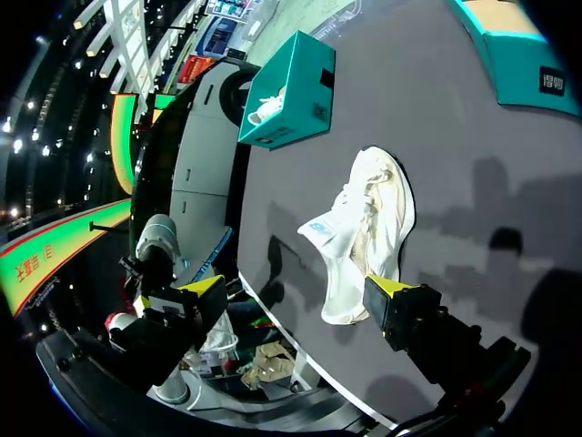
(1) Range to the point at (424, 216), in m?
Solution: 0.249 m or so.
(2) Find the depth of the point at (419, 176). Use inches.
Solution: It's 10.1 in away.
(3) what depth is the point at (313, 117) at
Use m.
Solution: That's 0.426 m.
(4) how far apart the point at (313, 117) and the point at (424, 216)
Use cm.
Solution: About 32.9 cm apart.
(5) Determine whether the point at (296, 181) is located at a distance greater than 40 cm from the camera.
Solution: Yes
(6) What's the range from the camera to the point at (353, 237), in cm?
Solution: I'd estimate 23.6 cm.
